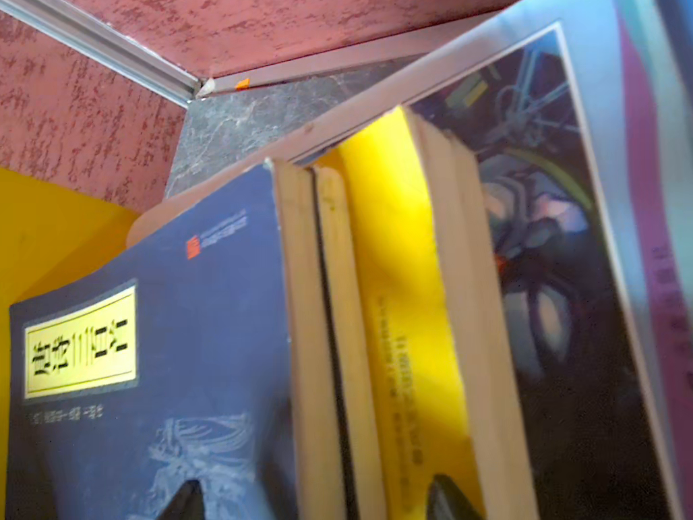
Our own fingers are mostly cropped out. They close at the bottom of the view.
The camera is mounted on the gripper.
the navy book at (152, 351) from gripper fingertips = 6.9 centimetres.
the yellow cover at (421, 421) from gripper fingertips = 3.1 centimetres.
